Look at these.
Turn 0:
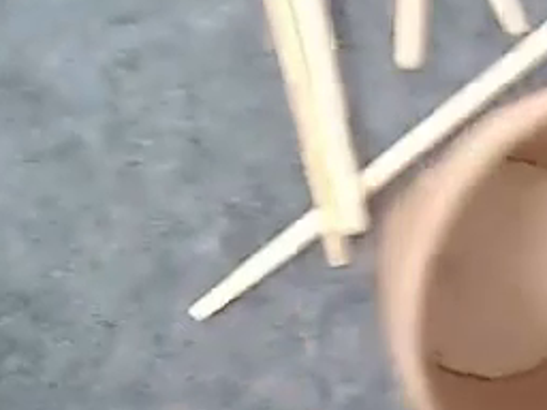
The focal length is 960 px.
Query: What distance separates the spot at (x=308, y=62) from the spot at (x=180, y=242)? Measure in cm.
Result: 5.1 centimeters.
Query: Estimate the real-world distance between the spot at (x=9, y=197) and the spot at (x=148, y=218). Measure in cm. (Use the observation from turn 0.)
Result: 3.0 centimeters.
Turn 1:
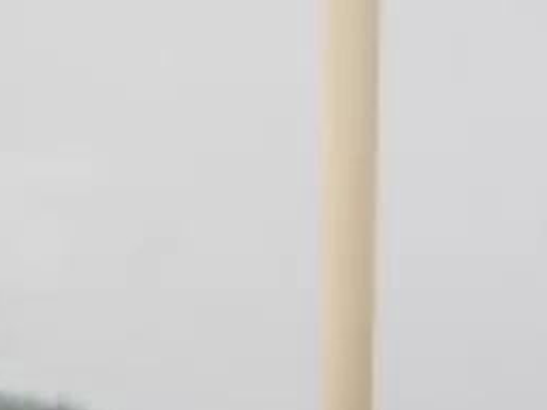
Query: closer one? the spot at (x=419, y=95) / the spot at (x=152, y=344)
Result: The spot at (x=419, y=95).
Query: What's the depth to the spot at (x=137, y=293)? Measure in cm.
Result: 52.0 centimeters.
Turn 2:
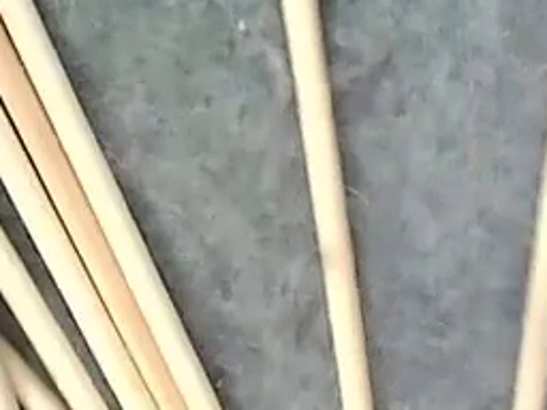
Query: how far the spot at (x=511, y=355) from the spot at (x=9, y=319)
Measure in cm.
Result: 9.4 centimeters.
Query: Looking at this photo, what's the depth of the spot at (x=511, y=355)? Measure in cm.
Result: 17.9 centimeters.
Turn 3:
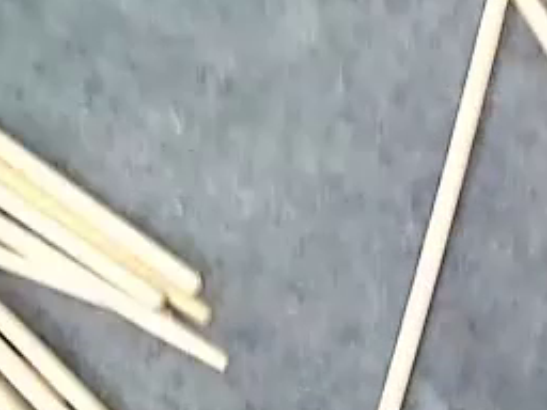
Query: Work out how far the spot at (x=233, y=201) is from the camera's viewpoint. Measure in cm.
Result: 27.1 centimeters.
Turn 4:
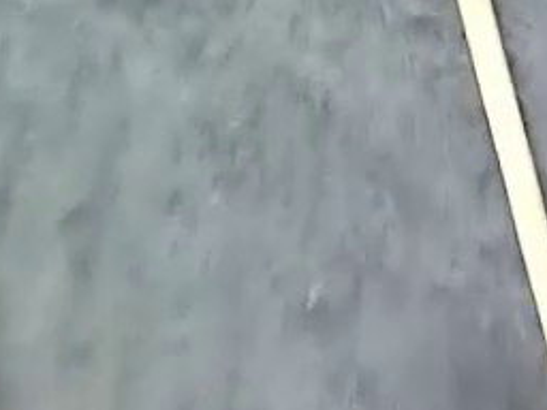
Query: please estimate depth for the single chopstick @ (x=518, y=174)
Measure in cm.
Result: 17.1 centimeters.
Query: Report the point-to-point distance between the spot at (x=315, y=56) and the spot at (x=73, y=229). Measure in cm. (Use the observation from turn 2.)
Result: 5.3 centimeters.
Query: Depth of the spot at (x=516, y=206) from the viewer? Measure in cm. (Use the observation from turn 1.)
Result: 40.1 centimeters.
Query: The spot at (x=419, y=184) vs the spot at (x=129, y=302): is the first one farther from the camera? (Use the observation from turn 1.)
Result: No.
